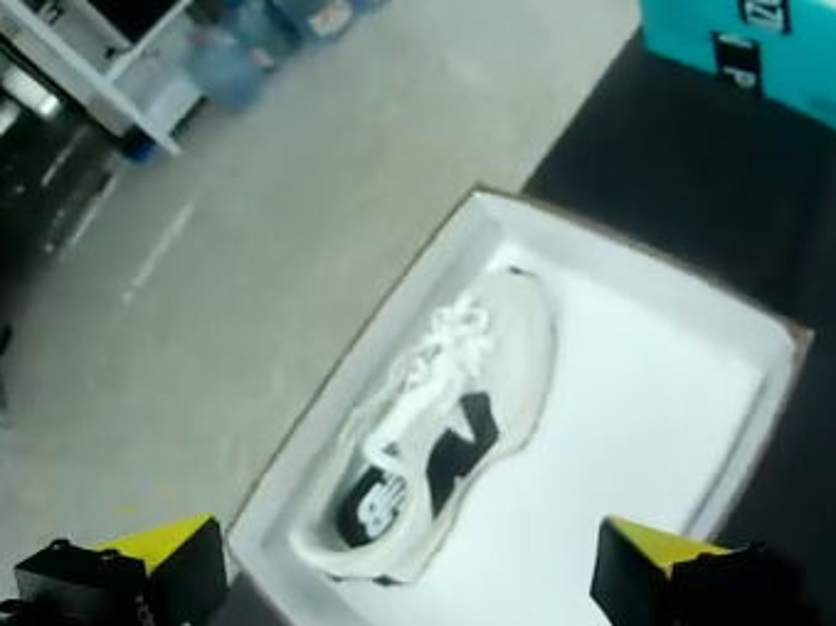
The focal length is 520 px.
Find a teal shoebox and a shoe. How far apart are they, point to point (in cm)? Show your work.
Teal shoebox: at (743, 18), depth: about 38.1 cm
Shoe: at (457, 402), depth: about 38.0 cm
Offset across the image: about 48.0 cm
Depth offset = 38.1 - 38.0 = 0.1 cm
Distance = sqrt(offset across the image^2 + depth offset^2) = sqrt(48.0^2 + 0.1^2) = 48.0 cm
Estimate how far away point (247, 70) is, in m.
2.079
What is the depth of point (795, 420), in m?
0.339
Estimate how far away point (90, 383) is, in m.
1.918
